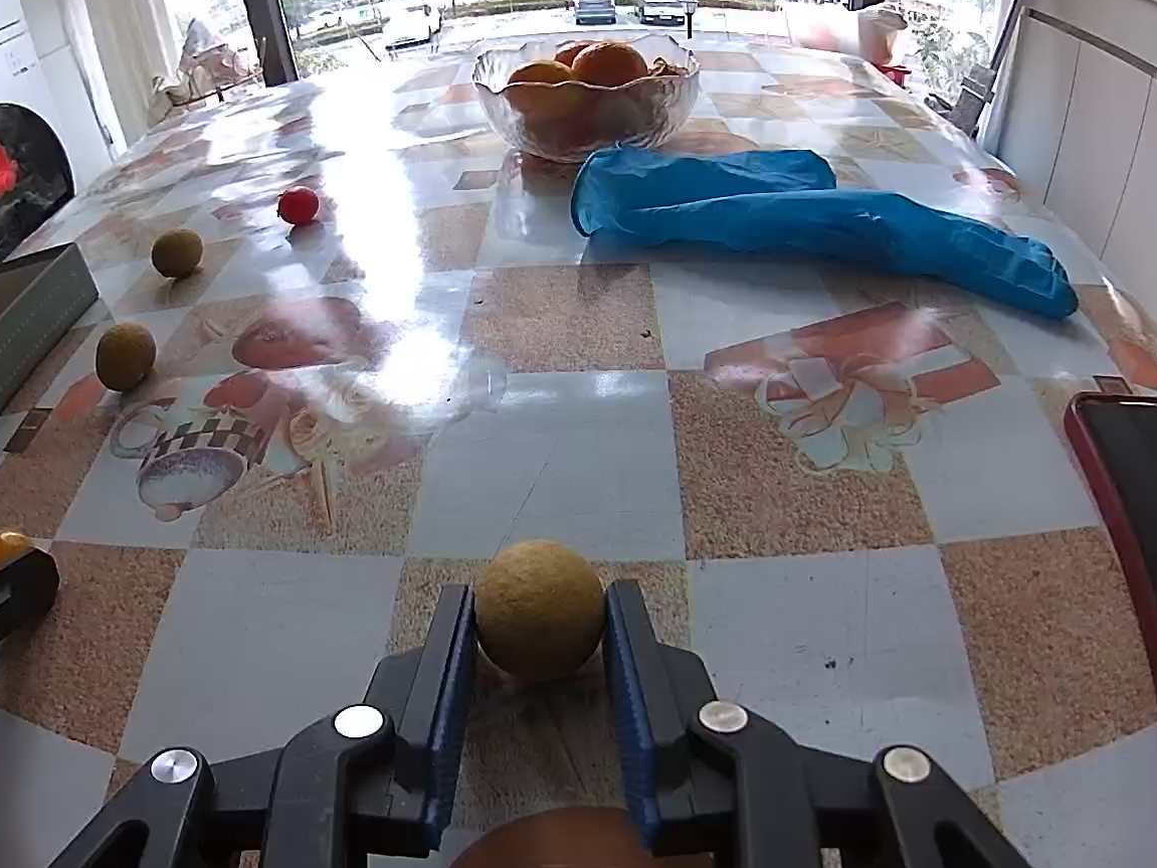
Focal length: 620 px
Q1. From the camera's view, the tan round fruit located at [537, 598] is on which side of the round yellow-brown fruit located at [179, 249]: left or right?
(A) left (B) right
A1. B

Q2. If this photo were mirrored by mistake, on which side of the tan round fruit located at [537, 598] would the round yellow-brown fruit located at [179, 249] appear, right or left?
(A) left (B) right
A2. B

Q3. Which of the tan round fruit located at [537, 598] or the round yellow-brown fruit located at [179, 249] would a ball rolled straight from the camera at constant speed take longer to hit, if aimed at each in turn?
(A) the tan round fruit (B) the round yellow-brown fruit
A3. B

